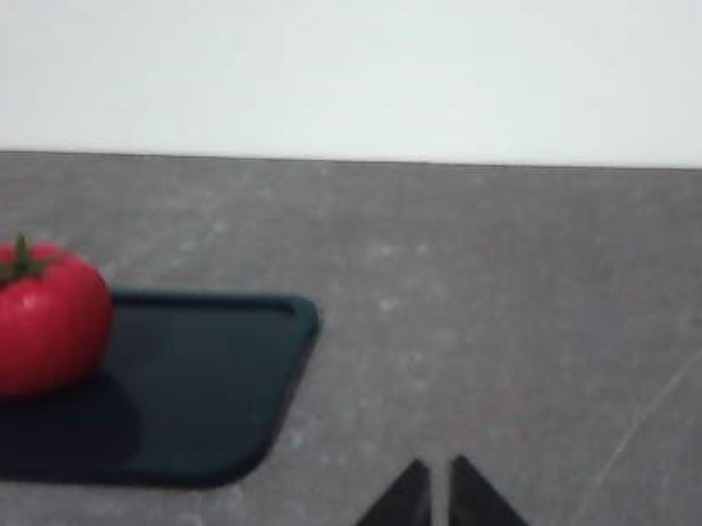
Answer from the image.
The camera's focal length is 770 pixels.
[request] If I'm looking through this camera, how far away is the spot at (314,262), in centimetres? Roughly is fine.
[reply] 53 centimetres.
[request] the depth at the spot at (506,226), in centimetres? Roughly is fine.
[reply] 58 centimetres.
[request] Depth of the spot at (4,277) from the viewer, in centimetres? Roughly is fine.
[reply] 38 centimetres.
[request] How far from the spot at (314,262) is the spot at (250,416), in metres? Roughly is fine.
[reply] 0.18 metres.
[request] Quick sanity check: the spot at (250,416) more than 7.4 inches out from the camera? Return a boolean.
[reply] True
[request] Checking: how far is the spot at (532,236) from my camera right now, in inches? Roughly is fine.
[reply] 22 inches.
